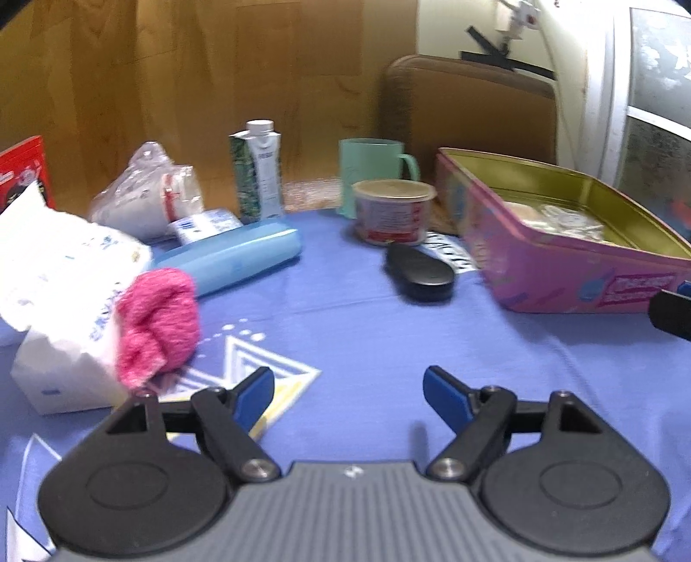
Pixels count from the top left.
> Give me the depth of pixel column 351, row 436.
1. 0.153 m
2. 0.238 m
1
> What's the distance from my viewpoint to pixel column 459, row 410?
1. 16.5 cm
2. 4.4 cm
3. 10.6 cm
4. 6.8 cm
3
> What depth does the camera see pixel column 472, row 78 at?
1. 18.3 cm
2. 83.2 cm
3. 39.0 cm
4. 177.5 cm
3
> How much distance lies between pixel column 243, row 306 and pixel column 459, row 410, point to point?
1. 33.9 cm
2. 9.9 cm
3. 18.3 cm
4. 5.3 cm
3
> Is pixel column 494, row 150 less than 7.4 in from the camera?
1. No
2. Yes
1
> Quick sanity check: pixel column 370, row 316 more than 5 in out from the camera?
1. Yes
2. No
1
